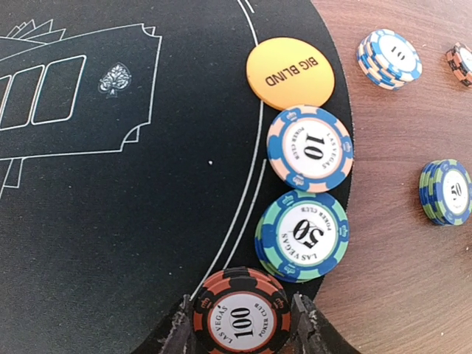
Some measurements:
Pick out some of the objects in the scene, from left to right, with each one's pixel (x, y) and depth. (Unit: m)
- black poker mat: [134, 167]; 0.113 m
- green blue poker chip: [261, 255]; 0.102 m
- yellow big blind button: [284, 73]; 0.123 m
- blue peach poker chip: [303, 236]; 0.101 m
- blue peach poker chip: [309, 148]; 0.106 m
- blue peach poker chip: [368, 56]; 0.127 m
- blue peach poker chip: [371, 72]; 0.131 m
- blue white poker chip: [385, 57]; 0.120 m
- green blue poker chip: [445, 186]; 0.109 m

